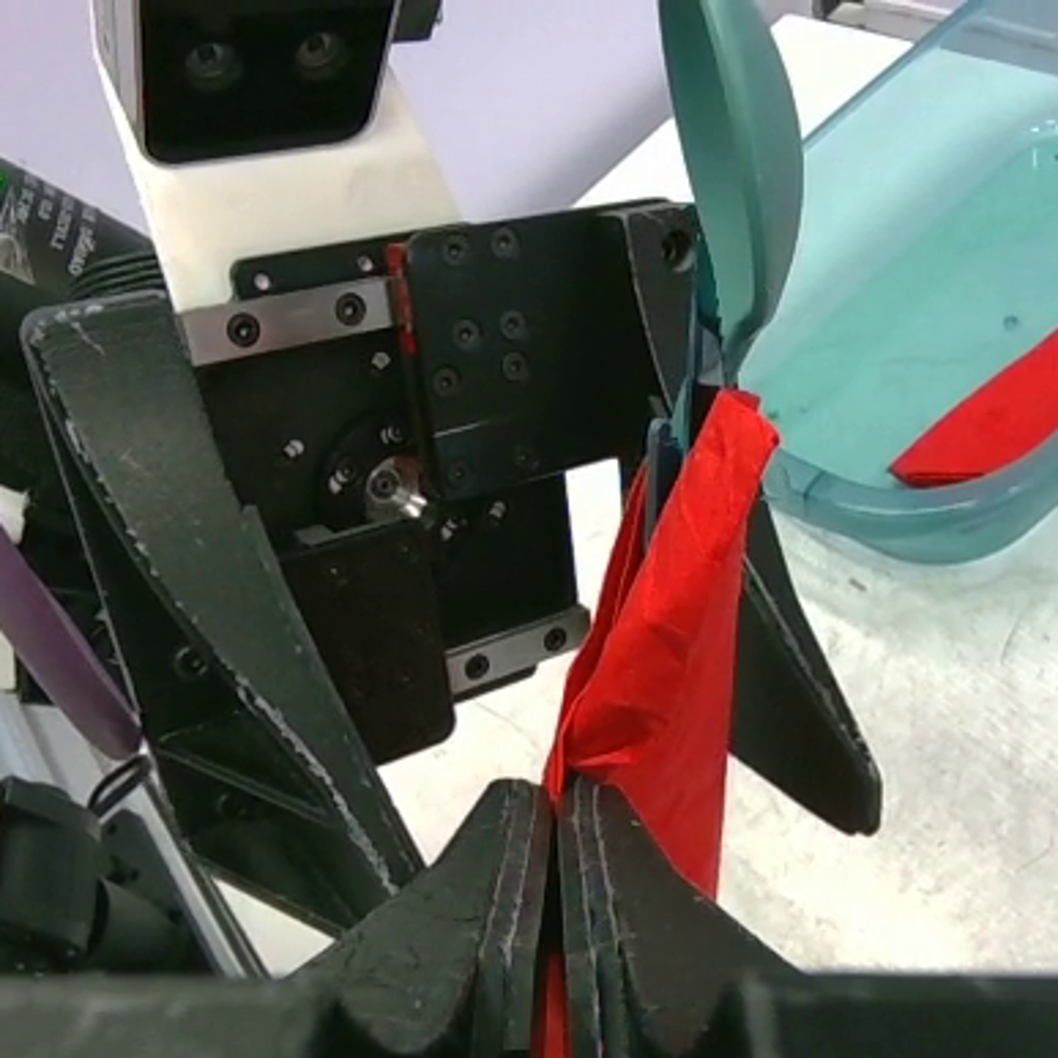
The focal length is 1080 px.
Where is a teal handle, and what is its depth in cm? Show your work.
Location: (736, 116)
Endpoints: (693, 191), (803, 172)
Size in pixels = √((803 - 693)² + (191 - 172)²) = 112 px
Physical size ≈ 1.3 cm
Distance from the camera = focal length · physical size / size in pixels = 1080 · 1.3 / 112 = 12.5 cm
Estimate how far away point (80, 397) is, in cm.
15.8
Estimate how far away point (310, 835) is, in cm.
17.8
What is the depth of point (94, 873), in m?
0.500
